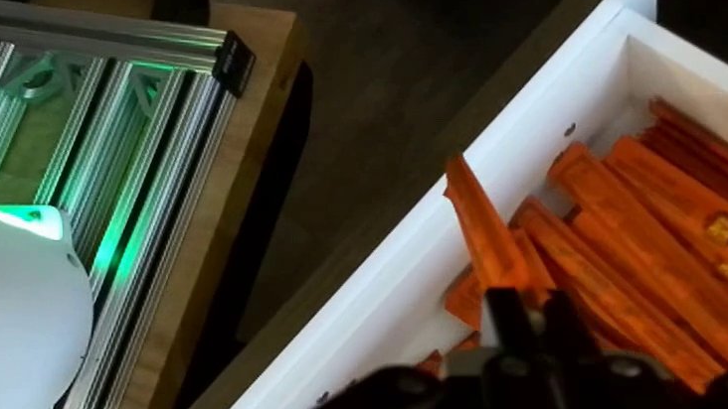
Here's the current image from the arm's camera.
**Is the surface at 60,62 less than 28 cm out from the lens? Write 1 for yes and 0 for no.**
0

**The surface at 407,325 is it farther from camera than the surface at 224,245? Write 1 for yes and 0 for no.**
0

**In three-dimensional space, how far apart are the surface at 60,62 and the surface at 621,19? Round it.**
~44 cm.

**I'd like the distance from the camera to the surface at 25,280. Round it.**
~47 cm.

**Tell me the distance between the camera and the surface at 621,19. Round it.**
~41 cm.

